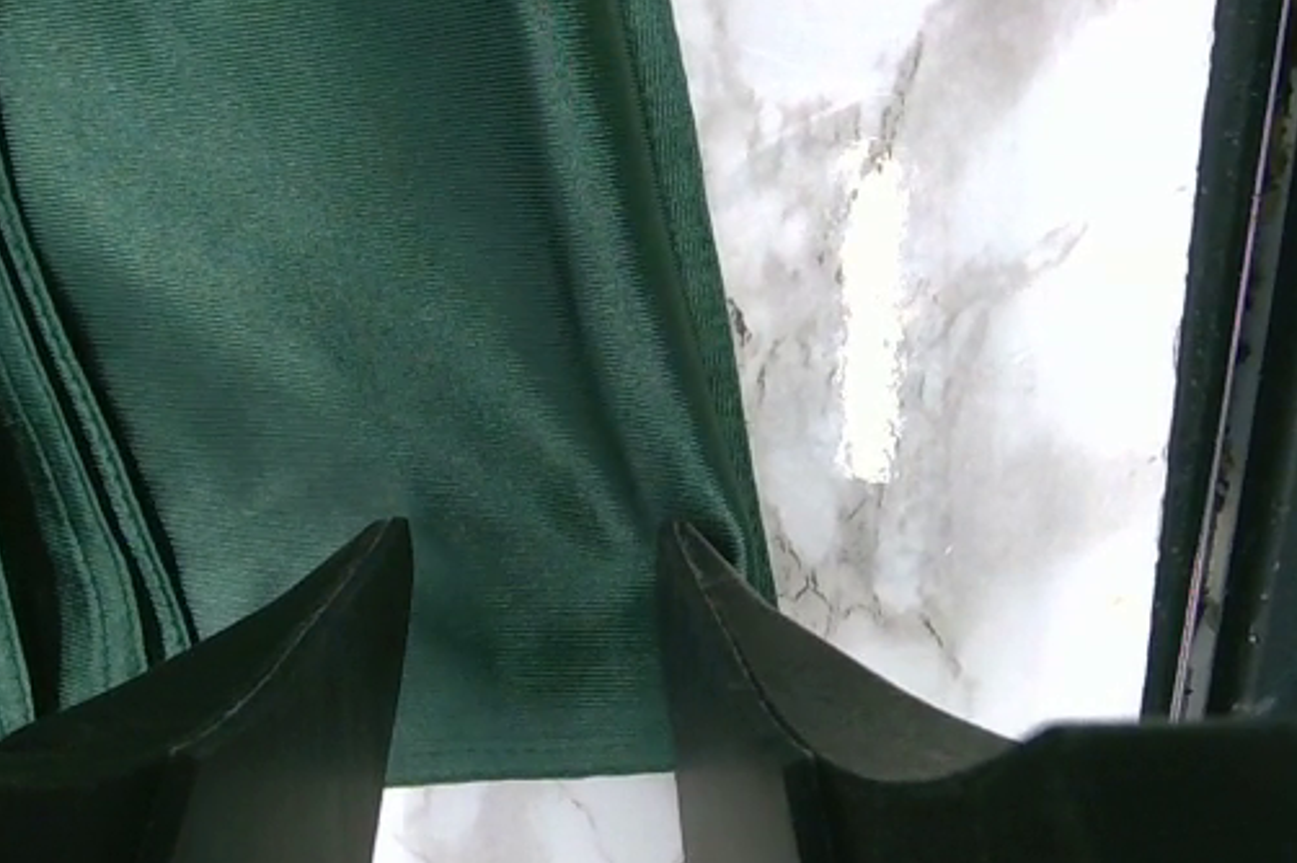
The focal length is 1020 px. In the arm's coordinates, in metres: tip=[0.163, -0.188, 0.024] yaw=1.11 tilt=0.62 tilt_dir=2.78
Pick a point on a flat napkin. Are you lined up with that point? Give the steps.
Flat napkin: at (311, 176)
Where the gripper would land if lowered vertically: (537, 530)
Error right in the picture ≈ -0.031 m
Error up in the picture ≈ 0.053 m
Picture right, in the arm's axes = (cos(yaw), sin(yaw)) = (cos(1.11), sin(1.11)) = (0.445, 0.896)
Picture up, in the arm's axes = (-sin(yaw), cos(yaw)) = (-0.896, 0.445)
Move = error right * picture right + error up * picture up = -0.031 * (0.445, 0.896) + 0.053 * (-0.896, 0.445) = (-0.061, -0.004) m
New position = tip + move = (0.163, -0.188) + (-0.061, -0.004) = (0.102, -0.192) m
Distance to move = sqrt((-0.061)^2 + (-0.004)^2) = 0.061 m
Lined up (within 0.02 m)? 0.061 >= 0.02, so no
